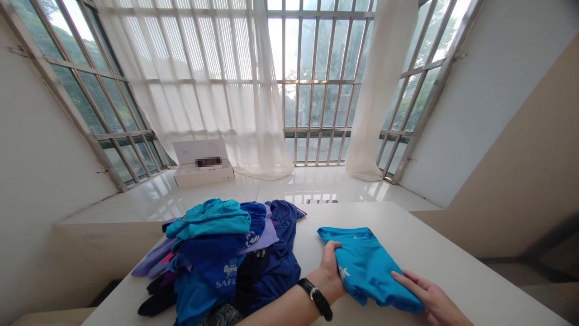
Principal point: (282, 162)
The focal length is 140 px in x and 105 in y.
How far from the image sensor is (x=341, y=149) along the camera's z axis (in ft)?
4.051

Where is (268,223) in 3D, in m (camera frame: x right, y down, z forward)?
(-0.045, 0.266, 0.461)

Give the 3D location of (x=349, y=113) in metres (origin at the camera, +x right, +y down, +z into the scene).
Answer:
(0.516, -0.500, 1.077)

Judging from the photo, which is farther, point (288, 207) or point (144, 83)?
point (144, 83)

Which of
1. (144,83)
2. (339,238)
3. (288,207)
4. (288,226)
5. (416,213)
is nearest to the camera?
(339,238)

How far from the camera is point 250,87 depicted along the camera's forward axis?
3.005 feet

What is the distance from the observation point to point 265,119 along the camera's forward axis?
1.005 metres

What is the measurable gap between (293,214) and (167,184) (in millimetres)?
1423

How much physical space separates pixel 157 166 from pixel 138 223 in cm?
59.4

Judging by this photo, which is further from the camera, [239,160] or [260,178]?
[239,160]

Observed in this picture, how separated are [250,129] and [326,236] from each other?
939mm

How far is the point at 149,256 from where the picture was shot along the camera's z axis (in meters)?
0.373

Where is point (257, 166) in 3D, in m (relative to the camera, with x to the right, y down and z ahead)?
(-0.202, 0.047, 1.146)

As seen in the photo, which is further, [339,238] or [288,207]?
[288,207]

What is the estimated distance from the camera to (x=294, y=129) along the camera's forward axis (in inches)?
43.87

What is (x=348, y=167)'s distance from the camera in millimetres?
1076

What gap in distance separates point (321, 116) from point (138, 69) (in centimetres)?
122.1

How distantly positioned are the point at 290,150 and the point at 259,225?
0.913 meters

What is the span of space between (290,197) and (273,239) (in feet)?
3.614

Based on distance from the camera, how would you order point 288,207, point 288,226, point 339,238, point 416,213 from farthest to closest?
1. point 416,213
2. point 288,207
3. point 288,226
4. point 339,238

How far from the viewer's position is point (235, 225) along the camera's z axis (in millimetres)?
353

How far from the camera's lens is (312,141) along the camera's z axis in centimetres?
117.6

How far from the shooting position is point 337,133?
117.3cm
